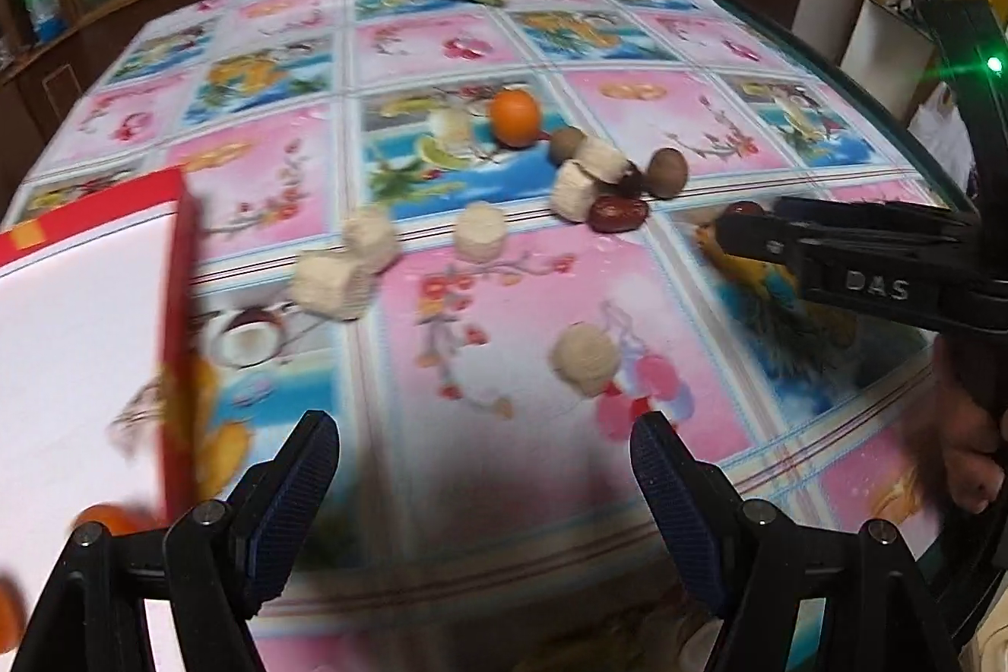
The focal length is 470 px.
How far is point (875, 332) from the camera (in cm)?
17.7
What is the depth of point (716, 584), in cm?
5.9
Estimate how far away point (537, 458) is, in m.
0.15
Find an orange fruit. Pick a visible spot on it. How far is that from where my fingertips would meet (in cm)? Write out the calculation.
Where the fingertips would meet: at (484, 414), depth ≈ 13.1 cm
Orange fruit: at (512, 112), depth ≈ 23.4 cm
Forward = object depth − fingertip depth = 23.4 − 13.1 = 10.3 cm
Right of the fingertips ≈ 1.5 cm
Down from the fingertips ≈ -12.9 cm
Total distance = √(forward² + right² + down²) = √(10.3² + 1.5² + (-12.9)²) = 16.6 cm
